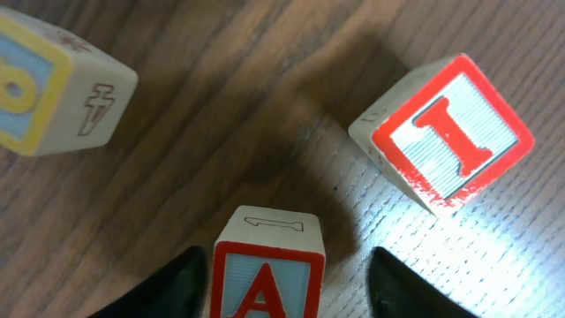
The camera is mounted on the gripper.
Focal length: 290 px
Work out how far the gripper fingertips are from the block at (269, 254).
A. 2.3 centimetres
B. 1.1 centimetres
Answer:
A. 2.3 centimetres
